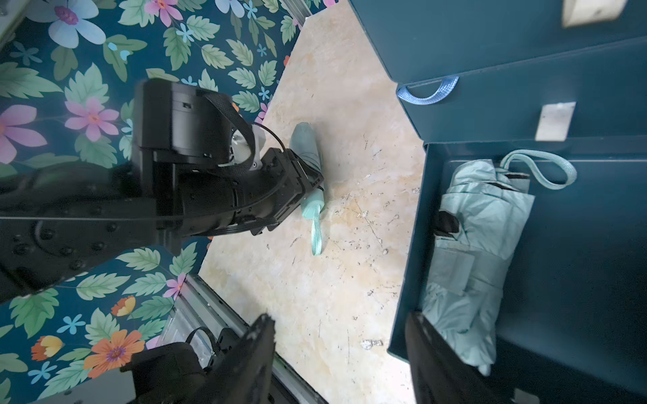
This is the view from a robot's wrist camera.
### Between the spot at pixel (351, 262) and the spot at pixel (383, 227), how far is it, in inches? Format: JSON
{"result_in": 2.5}

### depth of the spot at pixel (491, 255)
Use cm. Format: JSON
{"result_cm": 17.7}

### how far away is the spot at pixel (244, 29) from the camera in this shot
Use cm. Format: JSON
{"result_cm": 56.3}

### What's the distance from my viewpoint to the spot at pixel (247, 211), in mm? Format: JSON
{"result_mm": 228}

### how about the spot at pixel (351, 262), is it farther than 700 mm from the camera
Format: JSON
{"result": false}

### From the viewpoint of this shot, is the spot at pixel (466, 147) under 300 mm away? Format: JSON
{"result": true}

